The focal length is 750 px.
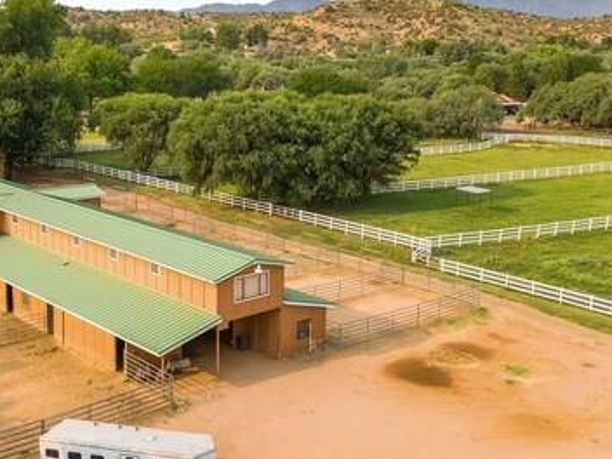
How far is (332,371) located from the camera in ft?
85.4

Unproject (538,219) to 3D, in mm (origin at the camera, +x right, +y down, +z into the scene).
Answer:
(15103, -644, 49159)

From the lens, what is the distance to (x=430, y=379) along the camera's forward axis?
25.5 metres

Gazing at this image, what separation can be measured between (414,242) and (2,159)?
34357 mm

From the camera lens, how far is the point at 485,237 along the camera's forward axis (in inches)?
1709

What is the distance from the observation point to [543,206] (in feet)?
176

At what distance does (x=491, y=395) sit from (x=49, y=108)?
148 ft

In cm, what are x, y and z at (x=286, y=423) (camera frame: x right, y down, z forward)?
(-58, 559, 2209)

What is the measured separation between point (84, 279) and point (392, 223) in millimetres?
23952

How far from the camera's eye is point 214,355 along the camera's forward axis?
2689 cm

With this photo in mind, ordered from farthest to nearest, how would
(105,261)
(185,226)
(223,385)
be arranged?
(185,226) → (105,261) → (223,385)

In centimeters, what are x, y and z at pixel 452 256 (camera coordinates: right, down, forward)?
(784, 142, 4037)

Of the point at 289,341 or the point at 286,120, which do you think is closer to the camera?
the point at 289,341

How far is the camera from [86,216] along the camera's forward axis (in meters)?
31.4

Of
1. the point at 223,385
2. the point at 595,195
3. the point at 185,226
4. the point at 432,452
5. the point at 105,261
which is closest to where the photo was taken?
the point at 432,452

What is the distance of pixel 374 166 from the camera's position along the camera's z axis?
51714 millimetres

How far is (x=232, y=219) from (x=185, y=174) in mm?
5457

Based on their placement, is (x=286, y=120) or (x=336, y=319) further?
(x=286, y=120)

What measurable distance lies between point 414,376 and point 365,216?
82.1 feet

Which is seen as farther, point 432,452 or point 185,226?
point 185,226

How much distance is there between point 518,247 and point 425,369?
18046mm

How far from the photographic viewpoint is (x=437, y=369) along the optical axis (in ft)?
86.6

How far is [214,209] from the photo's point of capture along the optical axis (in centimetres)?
5065
